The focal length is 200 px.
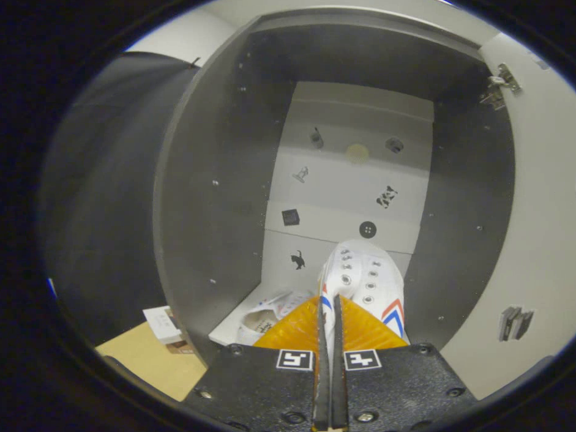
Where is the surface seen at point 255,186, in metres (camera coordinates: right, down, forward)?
(-0.067, -0.068, 0.400)

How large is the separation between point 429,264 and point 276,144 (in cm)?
43.8

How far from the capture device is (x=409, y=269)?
38.3cm

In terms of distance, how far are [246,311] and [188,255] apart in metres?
0.216

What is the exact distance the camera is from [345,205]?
0.428 meters

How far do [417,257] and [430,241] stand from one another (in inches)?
2.39

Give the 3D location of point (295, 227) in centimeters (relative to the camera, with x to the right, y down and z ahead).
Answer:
(1.7, 3.2, 46.7)

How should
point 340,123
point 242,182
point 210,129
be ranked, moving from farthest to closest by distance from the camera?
1. point 340,123
2. point 242,182
3. point 210,129

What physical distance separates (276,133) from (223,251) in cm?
30.8

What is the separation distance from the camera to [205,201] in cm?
26.2

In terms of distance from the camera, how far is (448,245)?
238 mm

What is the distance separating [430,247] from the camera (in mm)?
307

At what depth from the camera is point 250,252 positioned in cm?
43.2

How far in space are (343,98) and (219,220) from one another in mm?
429

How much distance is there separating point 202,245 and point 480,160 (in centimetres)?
41.1

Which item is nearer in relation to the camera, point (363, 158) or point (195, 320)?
point (195, 320)

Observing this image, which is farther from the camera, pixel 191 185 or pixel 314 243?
pixel 314 243

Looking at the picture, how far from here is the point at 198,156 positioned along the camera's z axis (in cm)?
22.3

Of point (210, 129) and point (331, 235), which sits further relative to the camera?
point (331, 235)

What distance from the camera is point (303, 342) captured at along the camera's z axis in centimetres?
8.1

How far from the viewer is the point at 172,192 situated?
197 millimetres

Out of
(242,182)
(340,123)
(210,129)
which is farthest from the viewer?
(340,123)

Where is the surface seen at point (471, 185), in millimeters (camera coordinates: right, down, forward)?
(253, -56, 191)
